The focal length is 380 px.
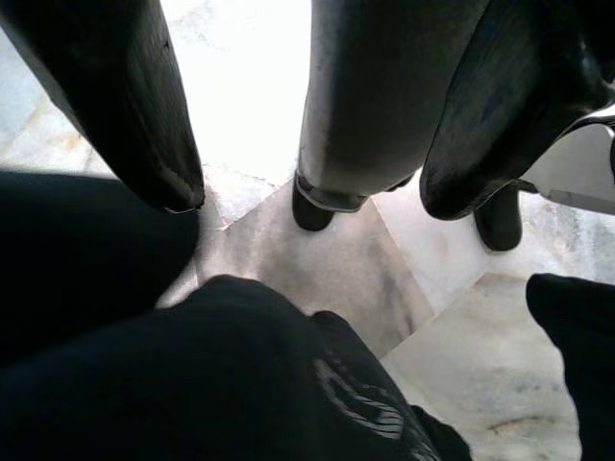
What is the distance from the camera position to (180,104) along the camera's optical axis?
3.12 inches

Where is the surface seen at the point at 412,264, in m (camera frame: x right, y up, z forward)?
(0.163, -0.042, 0.594)

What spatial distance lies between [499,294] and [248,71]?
52.8cm

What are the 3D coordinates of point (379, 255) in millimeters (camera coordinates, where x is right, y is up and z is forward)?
(111, -29, 593)

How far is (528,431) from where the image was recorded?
57.8 centimetres

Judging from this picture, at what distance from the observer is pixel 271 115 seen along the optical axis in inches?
23.67

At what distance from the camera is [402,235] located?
597 millimetres

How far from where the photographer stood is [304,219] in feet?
1.918

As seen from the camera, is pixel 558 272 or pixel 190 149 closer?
pixel 190 149

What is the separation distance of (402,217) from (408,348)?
20.1 centimetres

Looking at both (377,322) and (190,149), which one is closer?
(190,149)

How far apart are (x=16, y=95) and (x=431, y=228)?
678mm

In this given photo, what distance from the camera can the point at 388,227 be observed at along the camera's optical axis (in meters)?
0.598

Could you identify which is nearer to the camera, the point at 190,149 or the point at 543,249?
the point at 190,149

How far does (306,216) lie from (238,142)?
0.157 meters

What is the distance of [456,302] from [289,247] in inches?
10.72

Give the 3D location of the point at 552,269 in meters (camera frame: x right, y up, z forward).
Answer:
(0.387, -0.051, 0.600)

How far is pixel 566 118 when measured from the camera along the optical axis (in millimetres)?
66

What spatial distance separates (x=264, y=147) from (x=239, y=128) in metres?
0.049

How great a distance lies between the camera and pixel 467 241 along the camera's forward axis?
60.0 cm

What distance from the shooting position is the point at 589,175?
12.11 inches
